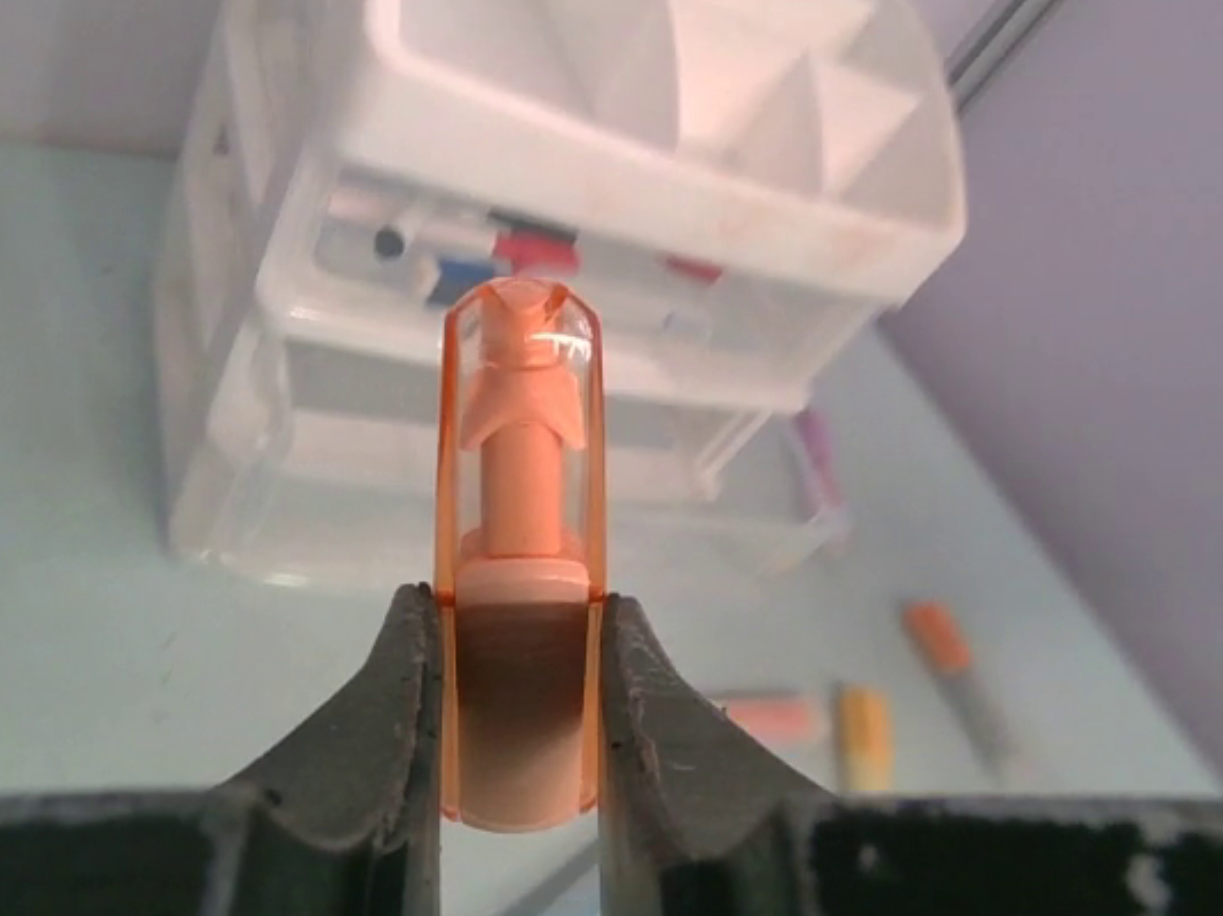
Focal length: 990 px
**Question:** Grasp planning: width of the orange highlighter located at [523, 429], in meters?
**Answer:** Approximately 0.024 m.

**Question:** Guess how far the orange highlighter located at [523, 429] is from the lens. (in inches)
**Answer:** It's roughly 5.1 in from the lens.

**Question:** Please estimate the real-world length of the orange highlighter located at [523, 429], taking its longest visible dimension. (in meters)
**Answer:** It comes to about 0.075 m.

